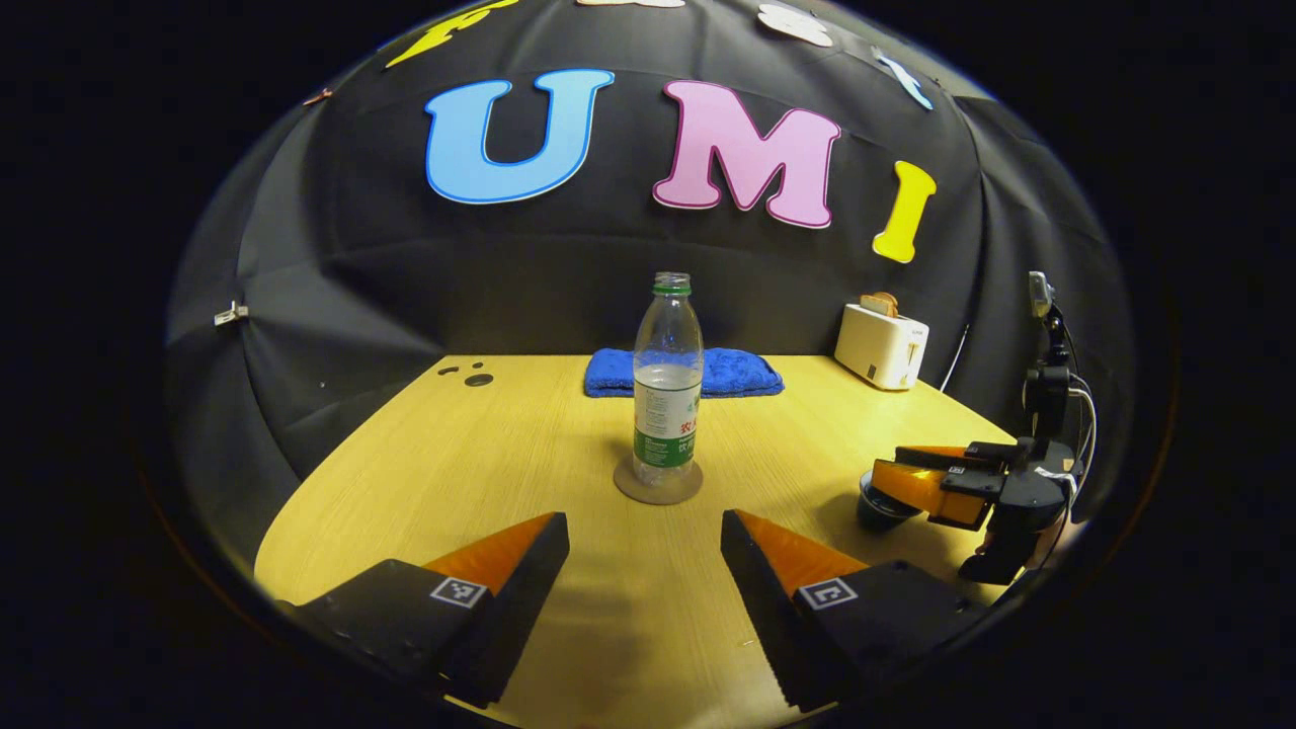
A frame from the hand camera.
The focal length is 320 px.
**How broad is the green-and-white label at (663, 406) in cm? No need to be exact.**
5 centimeters.

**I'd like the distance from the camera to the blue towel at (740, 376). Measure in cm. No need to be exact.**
54 centimeters.

